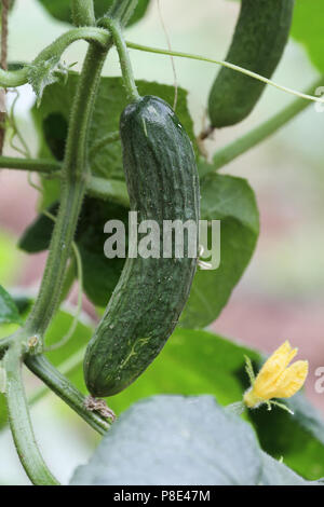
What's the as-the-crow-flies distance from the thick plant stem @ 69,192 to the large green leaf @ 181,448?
The direct distance between the thick plant stem @ 69,192 and the large green leaf @ 181,448 works out to 21.0 cm.
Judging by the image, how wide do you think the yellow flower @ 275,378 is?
The width of the yellow flower @ 275,378 is 2.8 cm.
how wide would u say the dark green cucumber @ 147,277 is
For the dark green cucumber @ 147,277, the width is 3.1 cm.
